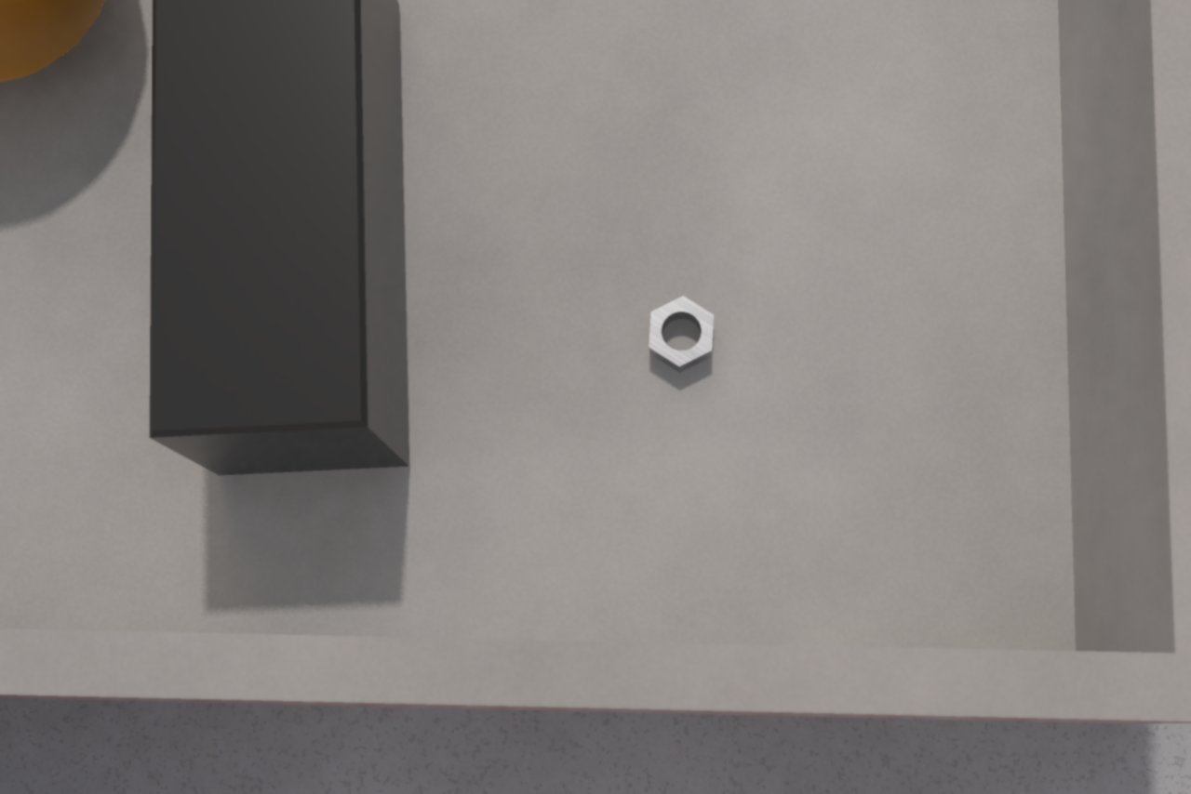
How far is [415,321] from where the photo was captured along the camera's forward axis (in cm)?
36.9

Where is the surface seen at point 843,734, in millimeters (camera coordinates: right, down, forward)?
(50, 68, 352)

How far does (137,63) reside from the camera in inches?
15.07

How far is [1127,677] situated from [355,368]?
14.2cm

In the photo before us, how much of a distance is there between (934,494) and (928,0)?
0.350 ft

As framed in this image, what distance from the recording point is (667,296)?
14.46 inches

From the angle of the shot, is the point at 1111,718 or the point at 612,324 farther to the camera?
the point at 612,324

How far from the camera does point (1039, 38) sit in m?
0.373

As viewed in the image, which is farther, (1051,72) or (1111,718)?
(1051,72)

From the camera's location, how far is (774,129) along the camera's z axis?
373mm

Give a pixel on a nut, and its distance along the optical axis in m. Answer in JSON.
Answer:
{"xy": [674, 313], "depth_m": 0.360}

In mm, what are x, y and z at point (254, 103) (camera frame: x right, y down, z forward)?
(-63, -54, 326)

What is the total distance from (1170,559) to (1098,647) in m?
0.053

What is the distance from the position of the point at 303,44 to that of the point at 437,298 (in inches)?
2.56

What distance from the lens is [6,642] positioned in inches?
11.34

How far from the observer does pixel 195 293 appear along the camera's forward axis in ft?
1.050

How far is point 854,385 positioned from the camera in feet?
1.187

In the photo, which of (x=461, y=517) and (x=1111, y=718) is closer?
(x=1111, y=718)
